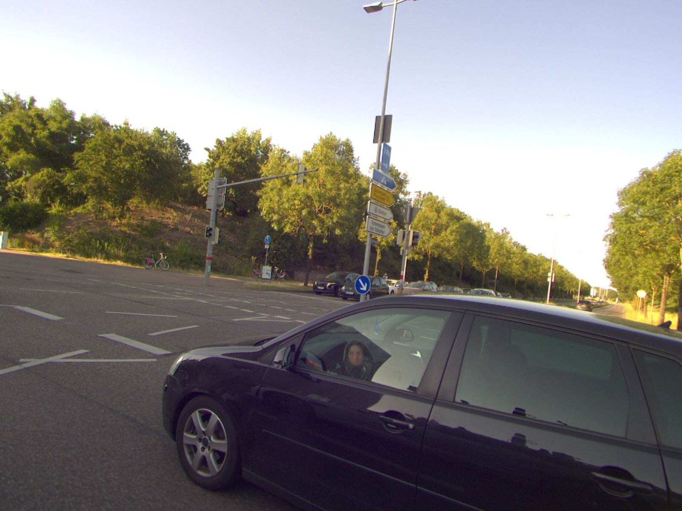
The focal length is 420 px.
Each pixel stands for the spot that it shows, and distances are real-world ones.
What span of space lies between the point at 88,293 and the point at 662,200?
73.7ft

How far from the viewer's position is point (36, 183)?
38.0 meters

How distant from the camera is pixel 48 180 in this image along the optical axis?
126ft

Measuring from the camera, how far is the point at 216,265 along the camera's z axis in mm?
34649

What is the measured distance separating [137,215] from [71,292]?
24.1 meters

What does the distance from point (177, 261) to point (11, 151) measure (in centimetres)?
2423

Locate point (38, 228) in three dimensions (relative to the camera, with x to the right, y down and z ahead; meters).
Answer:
(-25.93, -2.27, 35.36)

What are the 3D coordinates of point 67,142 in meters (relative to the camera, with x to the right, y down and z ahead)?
(-30.20, -12.03, 45.99)

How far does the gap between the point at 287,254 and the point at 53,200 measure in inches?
904

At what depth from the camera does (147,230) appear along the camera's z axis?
34569 mm

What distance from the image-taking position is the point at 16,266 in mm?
19783

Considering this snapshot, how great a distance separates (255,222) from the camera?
38.9 meters

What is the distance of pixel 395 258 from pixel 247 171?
1333 inches

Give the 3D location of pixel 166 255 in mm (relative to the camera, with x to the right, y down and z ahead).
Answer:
(-13202, 10, 31362)

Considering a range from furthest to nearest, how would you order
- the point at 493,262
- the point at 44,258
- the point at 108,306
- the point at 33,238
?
the point at 493,262 > the point at 33,238 > the point at 44,258 > the point at 108,306

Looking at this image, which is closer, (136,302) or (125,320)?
(125,320)

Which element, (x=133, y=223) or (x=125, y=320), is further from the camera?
(x=133, y=223)

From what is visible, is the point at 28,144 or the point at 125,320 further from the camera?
the point at 28,144

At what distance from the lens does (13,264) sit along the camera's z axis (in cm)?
2033

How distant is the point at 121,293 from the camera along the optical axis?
43.1ft

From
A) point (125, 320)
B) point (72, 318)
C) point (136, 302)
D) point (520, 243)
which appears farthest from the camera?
point (520, 243)

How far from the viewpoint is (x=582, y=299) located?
5406 cm

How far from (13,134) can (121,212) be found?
1612cm
